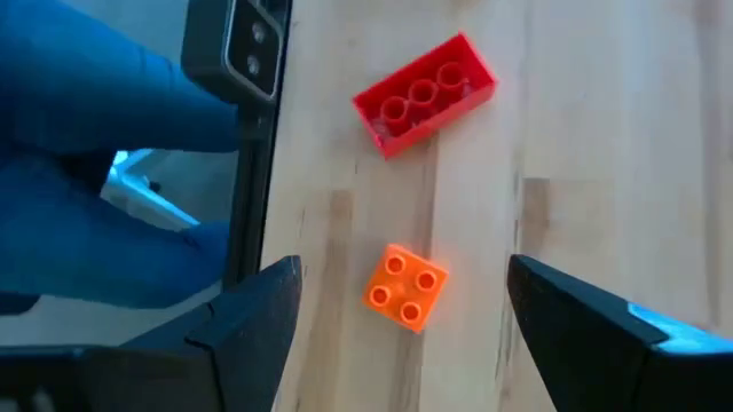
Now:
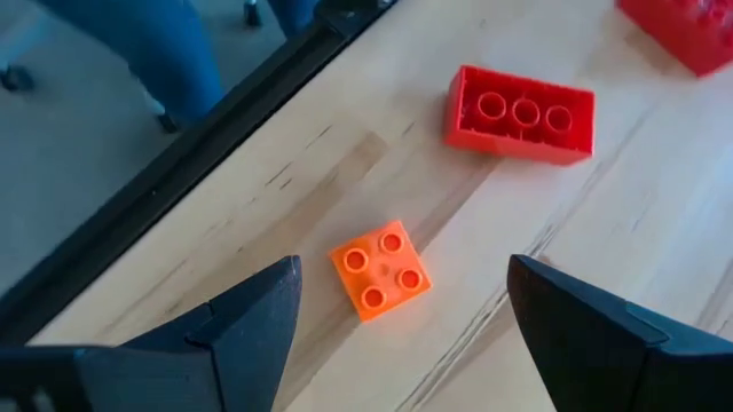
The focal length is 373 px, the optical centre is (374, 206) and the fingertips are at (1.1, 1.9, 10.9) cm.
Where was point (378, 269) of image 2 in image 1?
[398, 290]
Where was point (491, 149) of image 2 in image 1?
[423, 134]
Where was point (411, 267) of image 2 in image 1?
[421, 271]
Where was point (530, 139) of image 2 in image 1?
[442, 108]
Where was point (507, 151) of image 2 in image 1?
[437, 125]
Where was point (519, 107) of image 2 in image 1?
[415, 92]
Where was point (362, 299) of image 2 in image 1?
[403, 318]
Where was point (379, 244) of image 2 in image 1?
[387, 272]
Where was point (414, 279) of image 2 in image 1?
[429, 279]
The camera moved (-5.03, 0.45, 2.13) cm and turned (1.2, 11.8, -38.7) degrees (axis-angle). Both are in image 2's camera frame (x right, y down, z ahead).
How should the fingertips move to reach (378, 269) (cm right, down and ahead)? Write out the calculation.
In image 1: (398, 290)
Lens distortion: small
Without the rotation = (398, 290) rotated by (-1.2, -11.8, 38.7) degrees = (264, 271)
Shift in x = 264 - 378 = -114 px
Pixels from centre = 264 - 374 = -110 px
Depth = (focal length * move right - pixels from centre * move ahead) / shift = (373 * (-5.03) - (-110) * 2.13) / (-114) = (-1876.19 - (-234.3)) / (-114) = -1641.89 / (-114) = 14.4 cm
Right of the camera = (x - centre x) * depth / focal length = (378 - 374) * 14.4 / 373 = 0.2 cm
Down from the camera = (y - centre y) * depth / focal length = (269 - 206) * 14.4 / 373 = 2.4 cm
From the fingertips = (right, down, depth) - fingertips = (0.2, 2.4, 14.4) - (1.1, 1.9, 10.9) = (-0.9, 0.5, 3.5) cm
Would the fingertips close on that exact spot? no
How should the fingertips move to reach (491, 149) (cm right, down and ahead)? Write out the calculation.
In image 1: (423, 134)
Lens distortion: small
Without the rotation = (423, 134) rotated by (-1.2, -11.8, 38.7) degrees = (383, 163)
Shift in x = 383 - 491 = -108 px
Pixels from centre = 383 - 374 = 9 px
Depth = (focal length * move right - pixels from centre * move ahead) / shift = (373 * (-5.03) - 9 * 2.13) / (-108) = (-1876.19 - 19.17) / (-108) = -1895.36 / (-108) = 17.5 cm
Right of the camera = (x - centre x) * depth / focal length = (491 - 374) * 17.5 / 373 = 5.5 cm
Down from the camera = (y - centre y) * depth / focal length = (149 - 206) * 17.5 / 373 = -2.7 cm
From the fingertips = (right, down, depth) - fingertips = (5.5, -2.7, 17.5) - (1.1, 1.9, 10.9) = (4.4, -4.6, 6.6) cm
Would the fingertips close on that exact spot? no
